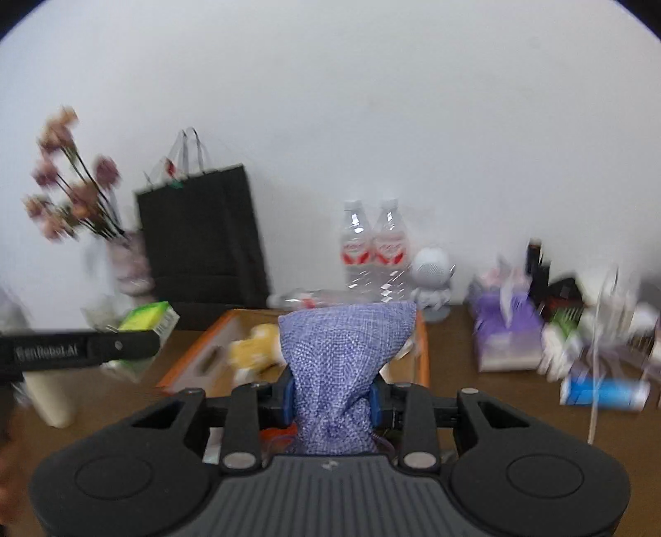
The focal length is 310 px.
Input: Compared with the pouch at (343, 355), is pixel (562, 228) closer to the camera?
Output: nope
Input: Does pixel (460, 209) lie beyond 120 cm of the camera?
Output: nope
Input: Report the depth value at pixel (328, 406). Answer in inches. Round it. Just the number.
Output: 4
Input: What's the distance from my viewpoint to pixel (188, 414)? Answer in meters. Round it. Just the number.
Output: 0.07
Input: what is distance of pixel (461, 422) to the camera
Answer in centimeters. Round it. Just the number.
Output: 8
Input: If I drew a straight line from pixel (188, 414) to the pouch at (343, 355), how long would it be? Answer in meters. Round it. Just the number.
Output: 0.07
